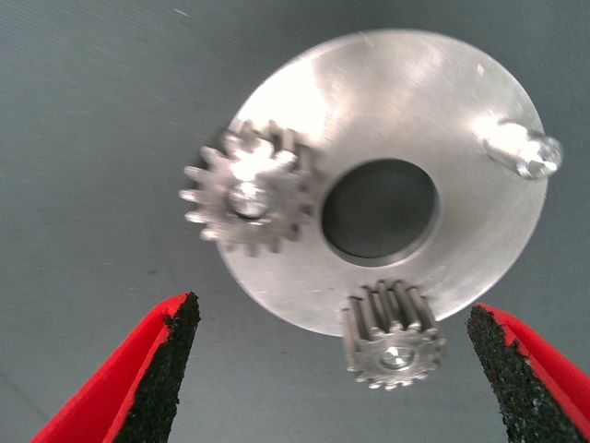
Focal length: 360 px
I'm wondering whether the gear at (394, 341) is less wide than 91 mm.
yes
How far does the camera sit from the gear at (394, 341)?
~0.14 m
